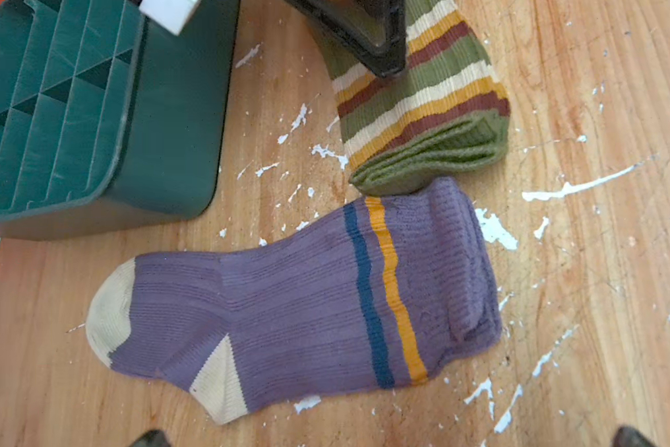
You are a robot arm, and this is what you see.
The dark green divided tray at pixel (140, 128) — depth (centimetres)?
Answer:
Maybe 29.1 cm.
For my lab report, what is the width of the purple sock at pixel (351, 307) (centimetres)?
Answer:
It measures about 9.2 cm.
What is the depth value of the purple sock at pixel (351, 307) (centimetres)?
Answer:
The purple sock at pixel (351, 307) sits about 25.3 cm away.
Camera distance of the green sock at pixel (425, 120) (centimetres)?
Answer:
Around 25.2 cm.
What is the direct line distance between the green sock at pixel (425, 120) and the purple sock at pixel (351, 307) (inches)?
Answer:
About 4.2 in.
